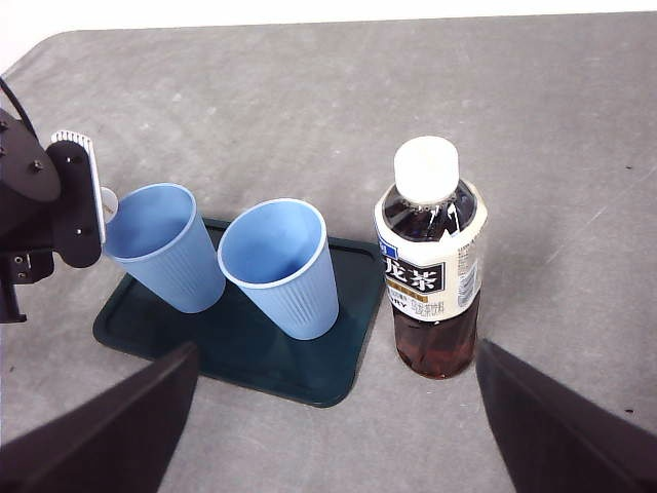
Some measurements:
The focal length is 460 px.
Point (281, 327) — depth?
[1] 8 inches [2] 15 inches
2
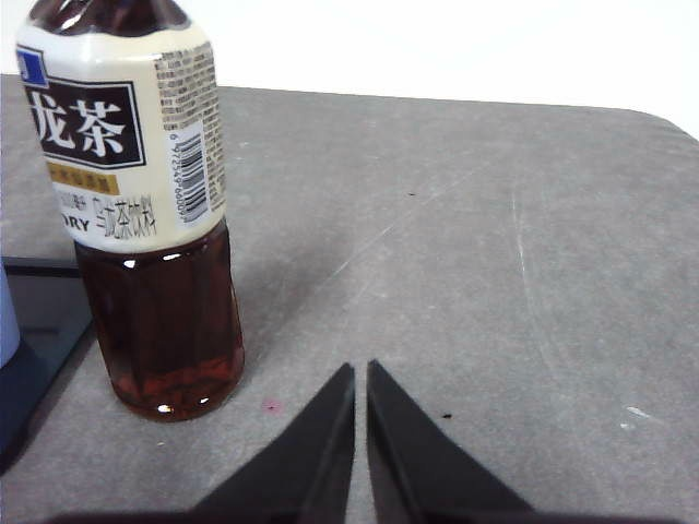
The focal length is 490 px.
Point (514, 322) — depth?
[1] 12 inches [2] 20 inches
1
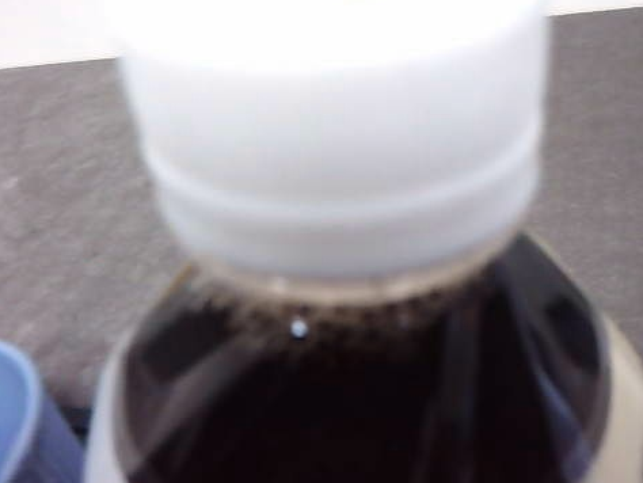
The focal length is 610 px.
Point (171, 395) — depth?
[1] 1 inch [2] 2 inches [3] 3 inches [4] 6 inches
4
